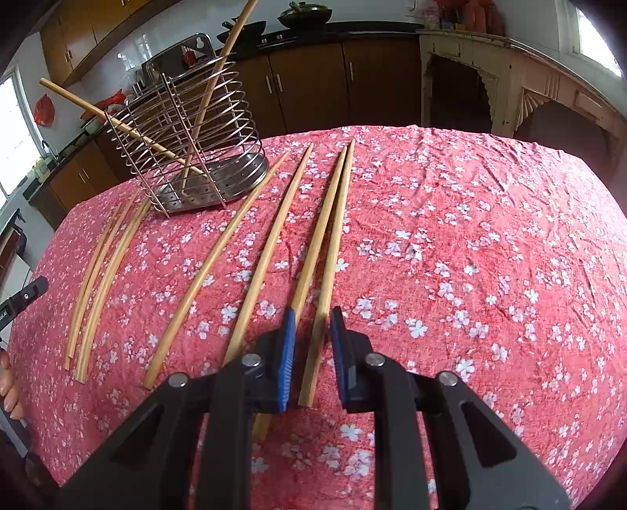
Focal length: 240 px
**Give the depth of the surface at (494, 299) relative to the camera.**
12 centimeters

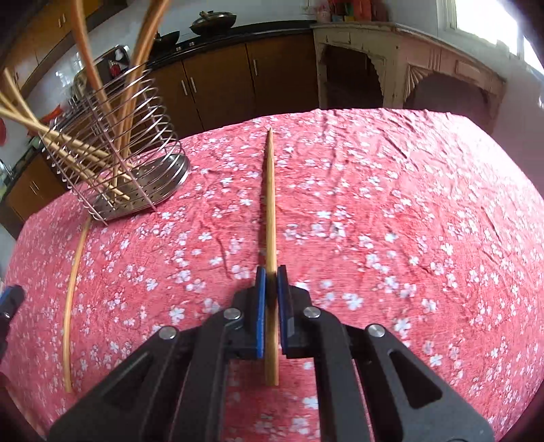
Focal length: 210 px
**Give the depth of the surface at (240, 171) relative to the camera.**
20 centimeters

